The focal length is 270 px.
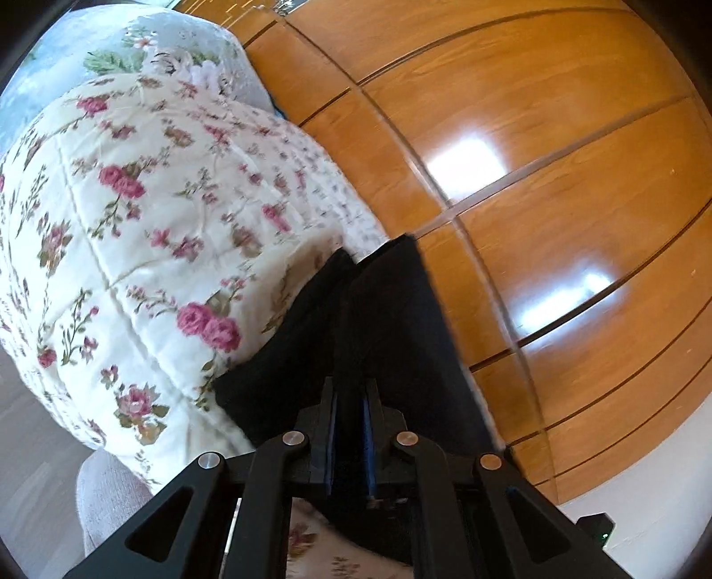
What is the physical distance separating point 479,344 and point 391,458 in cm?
68.2

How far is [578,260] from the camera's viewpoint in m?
0.511

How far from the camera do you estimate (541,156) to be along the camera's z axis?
1.471 feet

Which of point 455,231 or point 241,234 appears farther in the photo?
point 455,231

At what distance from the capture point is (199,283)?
0.362 ft

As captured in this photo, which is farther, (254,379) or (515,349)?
(515,349)

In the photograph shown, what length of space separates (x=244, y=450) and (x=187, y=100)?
26.2 cm

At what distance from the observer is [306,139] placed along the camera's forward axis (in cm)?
42.6

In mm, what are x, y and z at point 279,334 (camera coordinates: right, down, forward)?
(-37, 13, 139)

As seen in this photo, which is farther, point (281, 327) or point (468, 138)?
point (468, 138)

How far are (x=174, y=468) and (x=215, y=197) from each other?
0.489ft

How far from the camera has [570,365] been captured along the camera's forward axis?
2.010 feet

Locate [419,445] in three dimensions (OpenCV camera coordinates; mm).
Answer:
(20, 39, 69)

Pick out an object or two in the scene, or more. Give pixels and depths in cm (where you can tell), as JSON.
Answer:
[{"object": "bed cover", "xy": [147, 232], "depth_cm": 9.7}, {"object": "pillow", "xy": [134, 45]}]

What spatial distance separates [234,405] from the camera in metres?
0.101

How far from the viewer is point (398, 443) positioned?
0.069 metres

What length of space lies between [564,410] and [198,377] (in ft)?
3.376

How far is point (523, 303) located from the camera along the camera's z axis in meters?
0.595
